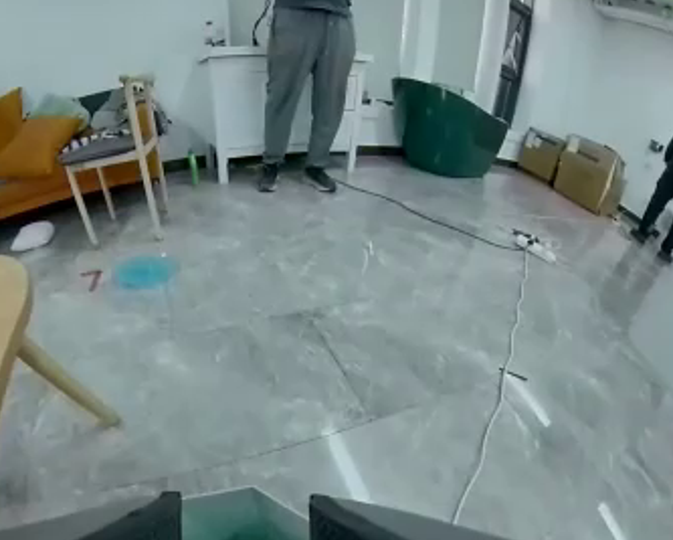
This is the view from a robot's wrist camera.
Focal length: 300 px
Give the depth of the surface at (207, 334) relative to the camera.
781 mm
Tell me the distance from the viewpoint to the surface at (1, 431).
375 mm
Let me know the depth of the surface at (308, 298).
986 mm
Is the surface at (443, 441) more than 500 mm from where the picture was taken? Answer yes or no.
Yes
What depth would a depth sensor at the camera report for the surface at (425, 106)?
2340 mm
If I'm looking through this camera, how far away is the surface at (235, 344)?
767 mm
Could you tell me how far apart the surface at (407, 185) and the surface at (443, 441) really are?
1848 mm
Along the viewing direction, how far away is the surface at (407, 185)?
2207 mm
